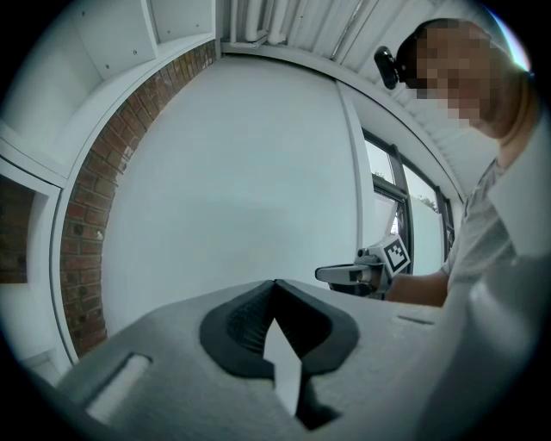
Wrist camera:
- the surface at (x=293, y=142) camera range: 20 inches
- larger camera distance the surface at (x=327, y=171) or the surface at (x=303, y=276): the surface at (x=327, y=171)
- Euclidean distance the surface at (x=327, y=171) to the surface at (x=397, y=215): 47 inches
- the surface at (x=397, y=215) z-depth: 42 inches
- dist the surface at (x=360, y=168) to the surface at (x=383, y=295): 23 inches
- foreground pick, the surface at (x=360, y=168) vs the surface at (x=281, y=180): the surface at (x=281, y=180)
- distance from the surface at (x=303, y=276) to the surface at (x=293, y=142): 21 inches
